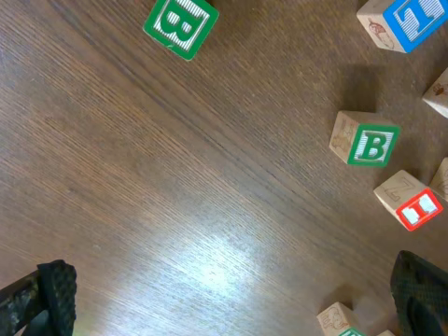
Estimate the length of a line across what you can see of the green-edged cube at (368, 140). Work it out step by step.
Physical size ≈ 4.0 cm
Opposite edges: (334, 130), (393, 148)
Size in pixels = √((393 − 334)² + (148 − 130)²) = 62 px
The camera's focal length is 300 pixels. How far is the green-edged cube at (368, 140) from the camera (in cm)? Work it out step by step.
Depth = focal length × physical size / size in pixels = 300 × 4.0 / 62 = 19.4 cm
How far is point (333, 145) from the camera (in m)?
0.225
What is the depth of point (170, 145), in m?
0.220
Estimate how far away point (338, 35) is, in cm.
19.6
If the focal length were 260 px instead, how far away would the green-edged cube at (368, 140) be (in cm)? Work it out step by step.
Depth = focal length × physical size / size in pixels = 260 × 4.0 / 62 = 16.8 cm
